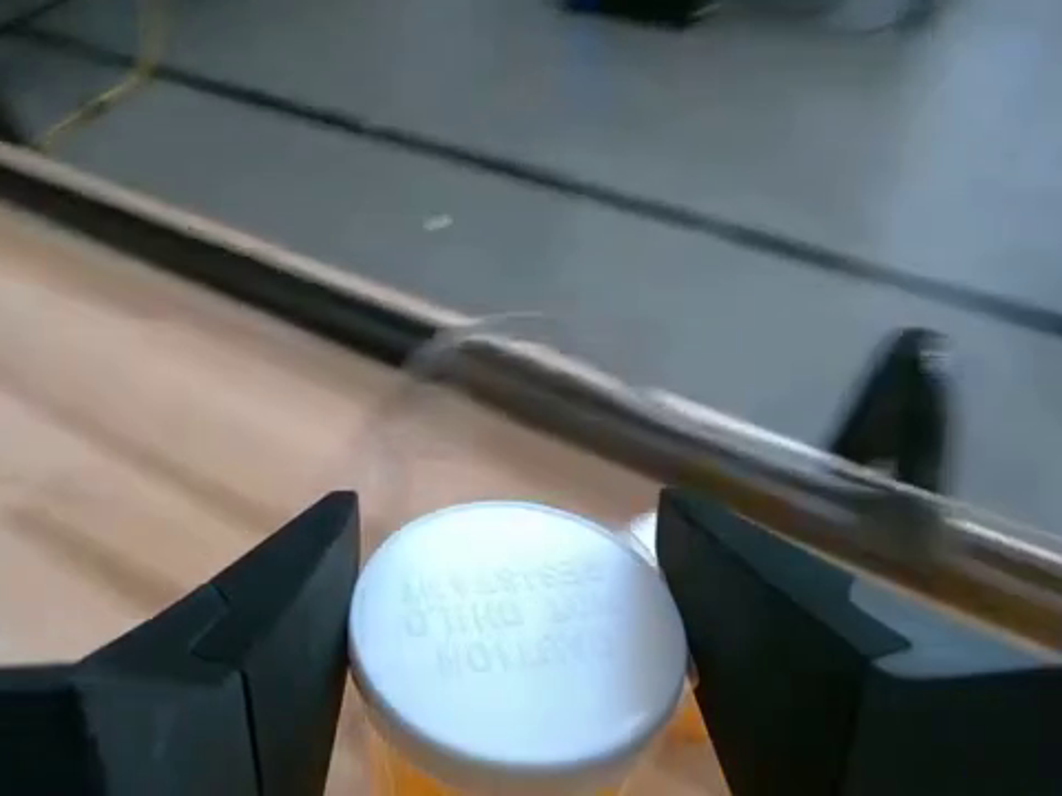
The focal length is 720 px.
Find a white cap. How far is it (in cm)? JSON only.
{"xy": [516, 637], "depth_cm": 8.6}
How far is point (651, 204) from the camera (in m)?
1.815
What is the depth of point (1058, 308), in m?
1.504
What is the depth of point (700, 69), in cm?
224.8
